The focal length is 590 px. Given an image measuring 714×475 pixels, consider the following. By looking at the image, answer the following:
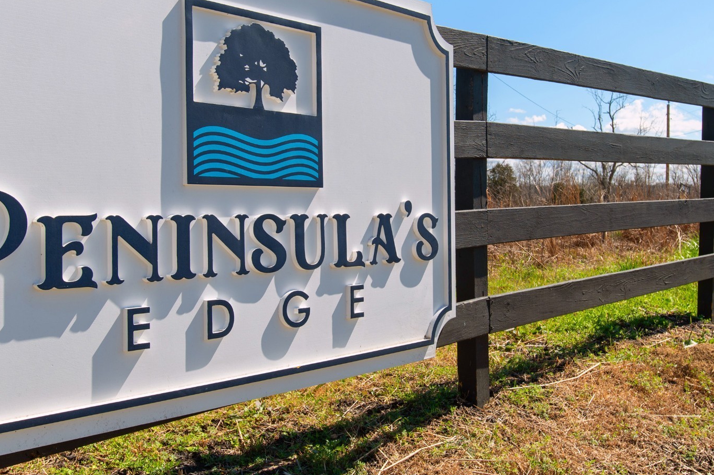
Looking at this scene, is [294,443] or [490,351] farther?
[490,351]

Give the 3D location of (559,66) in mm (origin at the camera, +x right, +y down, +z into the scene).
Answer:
(1283, -1087, 3679)

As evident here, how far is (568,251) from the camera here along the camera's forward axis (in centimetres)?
939

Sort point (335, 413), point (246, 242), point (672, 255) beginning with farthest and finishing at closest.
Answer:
point (672, 255) → point (335, 413) → point (246, 242)

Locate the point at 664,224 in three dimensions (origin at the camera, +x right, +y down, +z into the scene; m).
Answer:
(2.43, -0.10, 4.62)

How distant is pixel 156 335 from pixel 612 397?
9.02 ft

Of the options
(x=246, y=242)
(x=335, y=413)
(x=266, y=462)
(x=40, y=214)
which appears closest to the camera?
(x=40, y=214)

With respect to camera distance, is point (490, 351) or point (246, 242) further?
point (490, 351)

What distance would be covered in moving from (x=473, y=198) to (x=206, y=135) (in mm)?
1689

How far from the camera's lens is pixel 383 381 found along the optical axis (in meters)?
3.76

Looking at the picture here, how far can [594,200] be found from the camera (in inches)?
482

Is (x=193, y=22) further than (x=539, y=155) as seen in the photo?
No

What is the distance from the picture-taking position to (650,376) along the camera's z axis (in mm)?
3811

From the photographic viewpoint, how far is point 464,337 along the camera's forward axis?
10.4 feet

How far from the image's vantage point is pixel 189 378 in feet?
6.72

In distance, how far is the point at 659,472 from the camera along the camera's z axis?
2795 millimetres

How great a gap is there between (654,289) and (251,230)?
11.8 ft

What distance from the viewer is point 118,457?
271 centimetres

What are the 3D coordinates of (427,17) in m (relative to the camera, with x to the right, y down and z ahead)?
(0.34, -1.07, 2.82)

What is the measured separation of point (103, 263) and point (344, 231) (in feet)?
3.16

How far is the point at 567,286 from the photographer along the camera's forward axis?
151 inches

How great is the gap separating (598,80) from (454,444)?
261cm

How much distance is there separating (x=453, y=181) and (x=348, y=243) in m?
0.74
